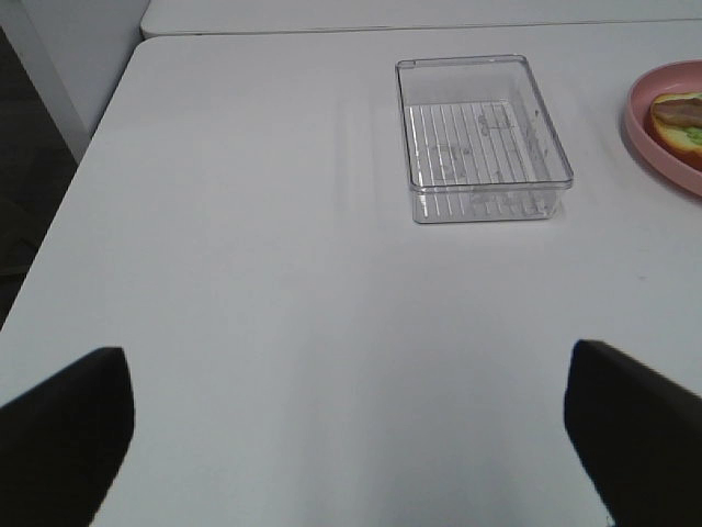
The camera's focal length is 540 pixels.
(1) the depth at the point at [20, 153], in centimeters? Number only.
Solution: 168.1
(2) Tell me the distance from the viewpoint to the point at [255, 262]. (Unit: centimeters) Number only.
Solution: 45.8
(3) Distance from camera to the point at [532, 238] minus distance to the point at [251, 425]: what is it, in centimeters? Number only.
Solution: 9.9
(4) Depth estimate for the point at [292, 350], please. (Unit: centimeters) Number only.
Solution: 40.2
